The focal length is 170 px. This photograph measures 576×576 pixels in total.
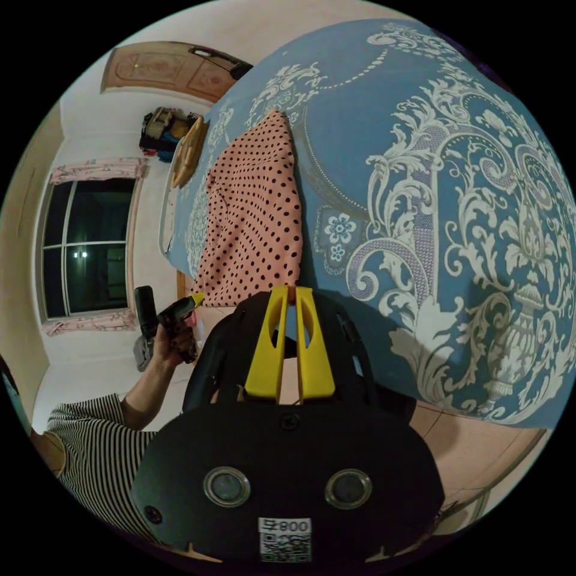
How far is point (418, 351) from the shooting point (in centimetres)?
15.3

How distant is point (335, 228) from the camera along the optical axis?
0.737ft

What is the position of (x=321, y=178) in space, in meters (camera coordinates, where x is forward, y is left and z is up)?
(0.232, -0.050, 0.186)

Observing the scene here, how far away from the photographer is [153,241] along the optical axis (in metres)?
2.523

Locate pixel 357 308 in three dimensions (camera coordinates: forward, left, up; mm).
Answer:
(207, -88, -18)

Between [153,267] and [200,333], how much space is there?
1.621 metres

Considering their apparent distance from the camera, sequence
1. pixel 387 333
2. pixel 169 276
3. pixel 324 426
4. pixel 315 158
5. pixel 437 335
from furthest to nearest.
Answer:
pixel 169 276 > pixel 315 158 > pixel 387 333 > pixel 437 335 > pixel 324 426

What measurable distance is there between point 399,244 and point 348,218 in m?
0.078

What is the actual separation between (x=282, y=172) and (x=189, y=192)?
2.922 feet

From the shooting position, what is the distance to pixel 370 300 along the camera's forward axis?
0.196m

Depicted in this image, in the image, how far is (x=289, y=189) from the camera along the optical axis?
24.4 centimetres

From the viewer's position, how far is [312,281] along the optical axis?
255mm

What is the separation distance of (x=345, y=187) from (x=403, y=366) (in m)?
0.251

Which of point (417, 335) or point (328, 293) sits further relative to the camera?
point (328, 293)

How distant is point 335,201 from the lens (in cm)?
22.1

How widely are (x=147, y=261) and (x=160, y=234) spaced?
2325mm

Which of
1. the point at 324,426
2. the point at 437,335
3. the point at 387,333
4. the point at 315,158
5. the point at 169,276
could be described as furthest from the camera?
the point at 169,276

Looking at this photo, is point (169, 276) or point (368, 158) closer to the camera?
point (368, 158)

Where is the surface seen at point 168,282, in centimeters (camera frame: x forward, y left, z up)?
(291.9, 248.1, 23.1)

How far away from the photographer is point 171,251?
1.069 m

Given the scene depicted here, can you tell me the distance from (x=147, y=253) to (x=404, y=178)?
148.35 inches

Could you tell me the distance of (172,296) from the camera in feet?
9.916

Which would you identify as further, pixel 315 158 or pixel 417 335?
pixel 315 158
